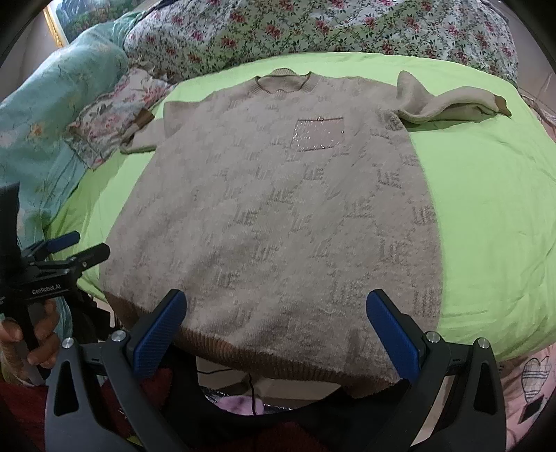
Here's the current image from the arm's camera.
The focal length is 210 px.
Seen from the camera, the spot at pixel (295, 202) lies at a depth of 233 millimeters.
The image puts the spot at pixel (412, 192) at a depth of 174 millimeters.
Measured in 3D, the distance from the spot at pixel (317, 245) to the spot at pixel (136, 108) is 748 millimeters.
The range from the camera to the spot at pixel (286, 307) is 164 millimeters.
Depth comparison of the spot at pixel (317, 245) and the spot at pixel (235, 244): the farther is the spot at pixel (235, 244).
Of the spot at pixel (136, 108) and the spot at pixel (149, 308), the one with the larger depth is the spot at pixel (136, 108).
